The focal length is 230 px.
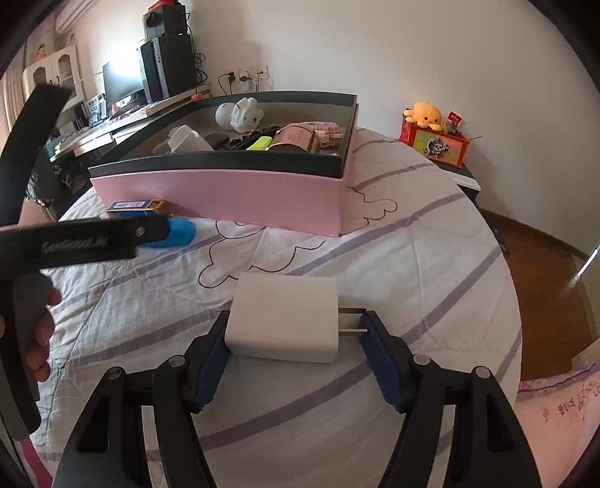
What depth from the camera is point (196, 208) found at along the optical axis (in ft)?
0.567

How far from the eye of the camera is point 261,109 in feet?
0.970

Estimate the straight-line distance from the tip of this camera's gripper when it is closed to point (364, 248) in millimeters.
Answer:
64

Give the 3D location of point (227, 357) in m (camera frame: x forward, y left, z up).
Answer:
(0.095, 0.031, -0.045)

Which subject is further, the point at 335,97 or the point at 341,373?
the point at 335,97

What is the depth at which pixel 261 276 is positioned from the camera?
116 millimetres

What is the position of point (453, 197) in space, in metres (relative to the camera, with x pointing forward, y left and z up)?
(0.187, -0.158, 0.060)

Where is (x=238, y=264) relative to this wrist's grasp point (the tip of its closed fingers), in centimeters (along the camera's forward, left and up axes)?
(1.7, 3.8, 3.2)

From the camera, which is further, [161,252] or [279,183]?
[161,252]

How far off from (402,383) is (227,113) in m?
0.362

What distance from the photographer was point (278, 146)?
16.0cm

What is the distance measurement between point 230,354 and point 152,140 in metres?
0.321

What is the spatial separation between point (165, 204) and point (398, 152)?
0.872 ft

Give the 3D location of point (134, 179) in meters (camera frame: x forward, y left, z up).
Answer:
(0.165, 0.147, 0.070)

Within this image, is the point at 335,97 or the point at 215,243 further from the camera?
the point at 335,97

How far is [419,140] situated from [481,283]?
1.047 metres

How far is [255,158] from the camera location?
130 mm

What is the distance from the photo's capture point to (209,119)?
0.334 metres

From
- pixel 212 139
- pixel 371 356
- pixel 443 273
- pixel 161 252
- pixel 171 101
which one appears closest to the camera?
pixel 371 356

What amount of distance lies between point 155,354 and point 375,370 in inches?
4.57

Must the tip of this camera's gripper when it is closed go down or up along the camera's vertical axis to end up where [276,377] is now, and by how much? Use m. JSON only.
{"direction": "down", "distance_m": 0.020}

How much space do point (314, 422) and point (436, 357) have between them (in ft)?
0.229

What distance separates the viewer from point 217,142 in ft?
0.856

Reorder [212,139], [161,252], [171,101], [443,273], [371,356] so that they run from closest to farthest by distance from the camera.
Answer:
[371,356] → [443,273] → [161,252] → [212,139] → [171,101]

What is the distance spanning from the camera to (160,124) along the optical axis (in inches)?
10.44

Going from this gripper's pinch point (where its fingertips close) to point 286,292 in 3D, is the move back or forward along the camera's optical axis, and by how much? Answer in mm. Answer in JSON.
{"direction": "back", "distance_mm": 21}

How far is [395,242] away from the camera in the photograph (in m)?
0.150
